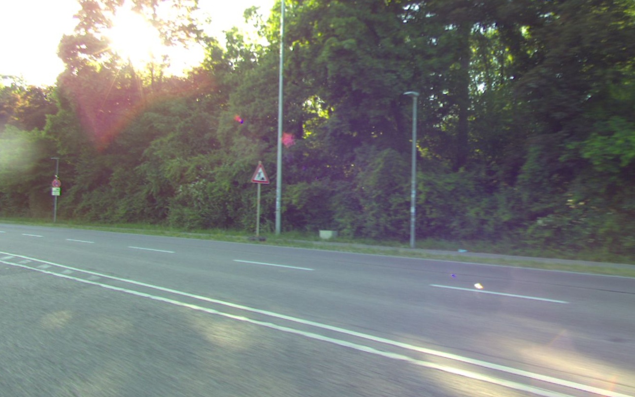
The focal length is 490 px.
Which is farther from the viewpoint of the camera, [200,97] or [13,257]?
[200,97]

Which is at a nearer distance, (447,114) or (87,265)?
(87,265)

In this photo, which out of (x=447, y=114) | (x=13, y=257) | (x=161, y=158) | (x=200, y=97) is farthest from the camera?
(x=200, y=97)

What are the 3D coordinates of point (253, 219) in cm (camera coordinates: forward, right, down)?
(2454, -314, 104)

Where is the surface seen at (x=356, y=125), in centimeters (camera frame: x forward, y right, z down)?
(2180, 175, -314)

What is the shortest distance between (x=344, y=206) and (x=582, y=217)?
10.2 meters

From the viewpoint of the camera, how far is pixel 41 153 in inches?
1718

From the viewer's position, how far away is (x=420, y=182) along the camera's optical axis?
1762 cm

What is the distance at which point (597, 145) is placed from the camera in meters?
13.2

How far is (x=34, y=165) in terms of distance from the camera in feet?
150

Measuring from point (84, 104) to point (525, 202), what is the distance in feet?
113

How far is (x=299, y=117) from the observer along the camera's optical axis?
89.2 ft

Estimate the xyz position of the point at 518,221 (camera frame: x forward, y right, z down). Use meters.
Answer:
(15.97, 6.70, 0.74)

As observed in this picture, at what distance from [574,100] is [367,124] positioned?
371 inches

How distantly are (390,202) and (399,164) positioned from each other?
148 cm

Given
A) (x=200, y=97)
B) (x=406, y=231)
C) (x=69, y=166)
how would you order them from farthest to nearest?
(x=69, y=166), (x=200, y=97), (x=406, y=231)

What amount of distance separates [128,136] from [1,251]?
2159 centimetres

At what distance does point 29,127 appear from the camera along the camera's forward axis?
158ft

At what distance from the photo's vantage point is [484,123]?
2542cm

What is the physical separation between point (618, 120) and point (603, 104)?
3.44ft

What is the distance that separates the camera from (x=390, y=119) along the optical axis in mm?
22803

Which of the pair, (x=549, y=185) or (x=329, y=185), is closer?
(x=549, y=185)

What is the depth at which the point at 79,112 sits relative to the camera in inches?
1395
